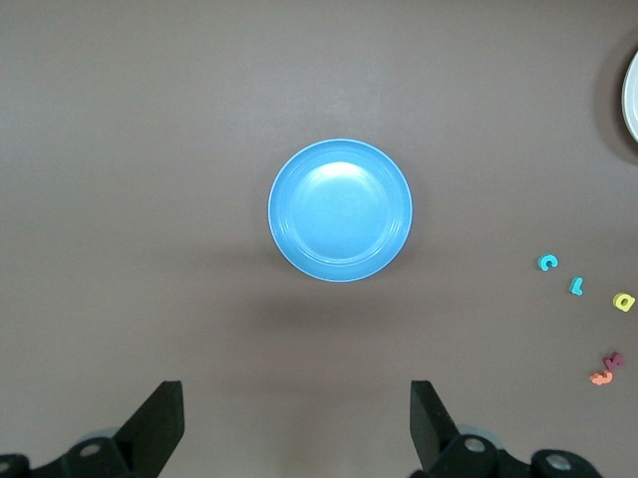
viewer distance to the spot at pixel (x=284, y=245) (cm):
54
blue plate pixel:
(x=341, y=209)
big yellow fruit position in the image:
No big yellow fruit in view.
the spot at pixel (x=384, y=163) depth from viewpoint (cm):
52
